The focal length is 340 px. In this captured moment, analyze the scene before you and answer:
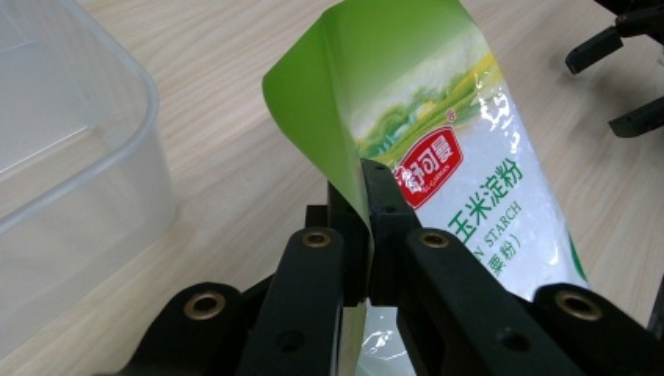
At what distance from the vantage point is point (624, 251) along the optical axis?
0.242m

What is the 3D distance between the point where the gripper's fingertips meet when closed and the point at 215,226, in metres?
0.110

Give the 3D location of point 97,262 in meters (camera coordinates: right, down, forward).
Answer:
(-0.101, 0.032, 0.146)

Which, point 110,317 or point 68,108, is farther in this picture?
point 68,108

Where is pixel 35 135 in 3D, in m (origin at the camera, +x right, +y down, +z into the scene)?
(-0.162, -0.029, 0.184)

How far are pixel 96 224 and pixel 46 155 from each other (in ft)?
0.336

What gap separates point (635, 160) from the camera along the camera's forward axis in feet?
0.953

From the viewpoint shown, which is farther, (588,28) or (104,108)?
(588,28)

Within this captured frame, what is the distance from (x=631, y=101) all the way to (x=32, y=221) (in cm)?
45.5

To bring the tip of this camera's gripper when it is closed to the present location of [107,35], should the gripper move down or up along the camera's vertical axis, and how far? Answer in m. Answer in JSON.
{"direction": "up", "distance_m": 0.056}

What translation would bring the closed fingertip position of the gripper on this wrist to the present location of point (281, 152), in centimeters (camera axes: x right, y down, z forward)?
(-4.3, -2.5, 10.9)

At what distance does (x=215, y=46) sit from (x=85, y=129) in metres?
0.105

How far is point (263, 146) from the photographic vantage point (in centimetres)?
22.0

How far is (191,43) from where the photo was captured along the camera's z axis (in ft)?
0.811

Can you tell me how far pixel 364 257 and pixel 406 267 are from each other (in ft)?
0.045

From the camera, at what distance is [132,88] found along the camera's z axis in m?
0.123

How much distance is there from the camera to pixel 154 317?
0.164 meters

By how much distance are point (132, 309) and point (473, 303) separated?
0.165m

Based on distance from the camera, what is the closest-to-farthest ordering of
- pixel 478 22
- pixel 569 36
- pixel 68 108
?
pixel 68 108
pixel 478 22
pixel 569 36

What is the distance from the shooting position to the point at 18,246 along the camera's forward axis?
9.9cm

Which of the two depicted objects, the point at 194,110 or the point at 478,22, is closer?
the point at 194,110

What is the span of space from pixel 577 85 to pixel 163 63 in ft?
1.191

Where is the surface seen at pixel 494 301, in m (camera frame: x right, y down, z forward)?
(0.028, 0.020, 0.058)

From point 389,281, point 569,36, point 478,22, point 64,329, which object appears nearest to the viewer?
point 389,281

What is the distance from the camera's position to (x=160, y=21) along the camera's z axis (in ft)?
0.823

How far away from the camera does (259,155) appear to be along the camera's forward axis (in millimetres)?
216

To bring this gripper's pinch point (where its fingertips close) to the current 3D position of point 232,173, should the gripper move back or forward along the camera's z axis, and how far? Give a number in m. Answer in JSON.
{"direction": "forward", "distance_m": 0.095}
